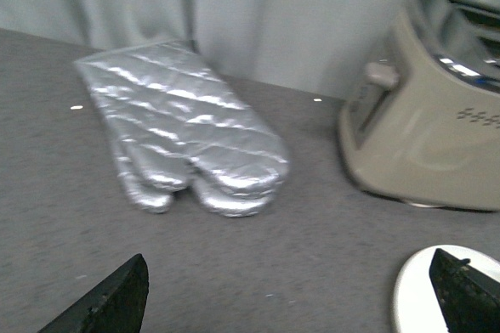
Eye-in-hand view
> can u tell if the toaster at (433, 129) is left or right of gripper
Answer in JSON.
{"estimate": "right"}
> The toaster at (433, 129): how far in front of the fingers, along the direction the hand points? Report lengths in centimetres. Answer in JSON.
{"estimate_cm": 24.1}
